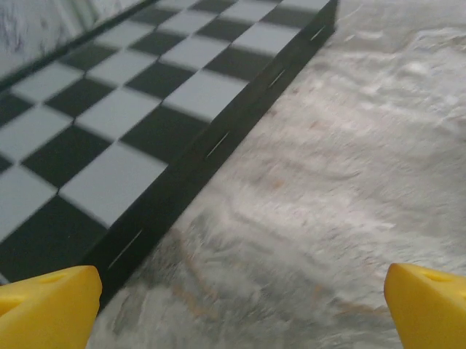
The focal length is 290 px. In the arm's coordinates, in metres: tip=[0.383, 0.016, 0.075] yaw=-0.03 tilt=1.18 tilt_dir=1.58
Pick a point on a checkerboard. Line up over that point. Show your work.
Checkerboard: pixel (109, 123)
Where the gripper would land: (249, 326)
Gap right in the image ≈ -0.082 m
Gap up in the image ≈ 0.103 m
Image right, in the arm's axes = (cos(yaw), sin(yaw)) = (cos(-0.03), sin(-0.03)) = (1.000, -0.030)
Image up, in the arm's axes = (-sin(yaw), cos(yaw)) = (0.030, 1.000)
Move = gap right × image right + gap up × image up = -0.082 × (1.000, -0.030) + 0.103 × (0.030, 1.000) = (-0.079, 0.105) m
New position = tip + move = (0.383, 0.016) + (-0.079, 0.105) = (0.304, 0.121) m
Length of the move = √((-0.079)² + 0.105²) = 0.131 m
Lined up to begin with (within 0.02 m)? 0.131 ≥ 0.02, so no
